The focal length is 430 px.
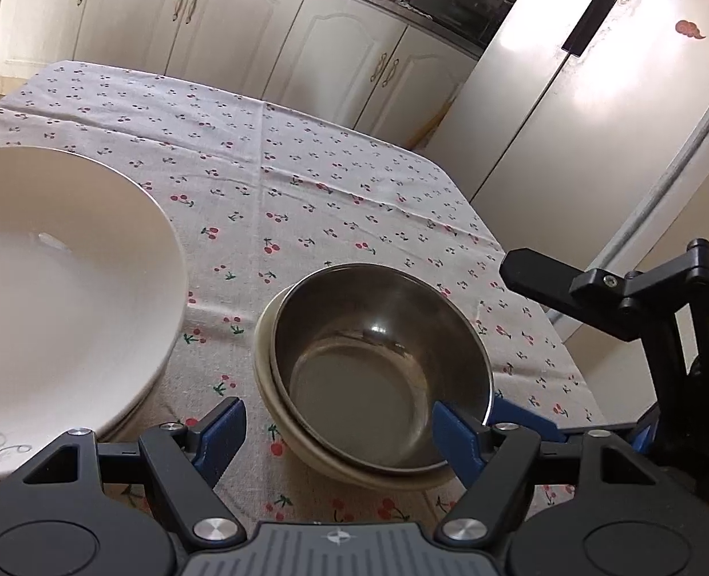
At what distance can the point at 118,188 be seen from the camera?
0.553ft

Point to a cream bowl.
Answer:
[275, 398]

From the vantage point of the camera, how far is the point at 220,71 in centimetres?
127.3

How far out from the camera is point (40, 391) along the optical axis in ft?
0.39

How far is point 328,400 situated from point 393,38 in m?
1.48

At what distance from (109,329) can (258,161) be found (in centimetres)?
22.7

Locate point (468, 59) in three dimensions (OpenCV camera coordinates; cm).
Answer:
(43.5, -86.9, 139.9)

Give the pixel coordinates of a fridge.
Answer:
(624, 83)

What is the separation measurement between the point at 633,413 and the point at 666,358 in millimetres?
472

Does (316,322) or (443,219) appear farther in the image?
(443,219)

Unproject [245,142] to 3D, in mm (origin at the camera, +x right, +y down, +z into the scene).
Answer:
(-98, -132, 356)

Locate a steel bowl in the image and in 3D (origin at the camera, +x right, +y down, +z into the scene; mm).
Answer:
[379,364], at (11, 34, 186)

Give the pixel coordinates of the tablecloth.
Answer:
(309, 169)

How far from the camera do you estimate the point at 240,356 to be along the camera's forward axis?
18.9 centimetres

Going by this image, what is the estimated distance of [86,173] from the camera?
16.6cm

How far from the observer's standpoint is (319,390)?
16.5cm

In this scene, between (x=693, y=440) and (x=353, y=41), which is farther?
(x=353, y=41)

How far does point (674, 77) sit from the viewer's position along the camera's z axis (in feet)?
1.69

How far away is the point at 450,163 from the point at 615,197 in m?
0.58

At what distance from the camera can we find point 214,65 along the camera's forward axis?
1.25 m

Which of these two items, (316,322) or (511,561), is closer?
(511,561)
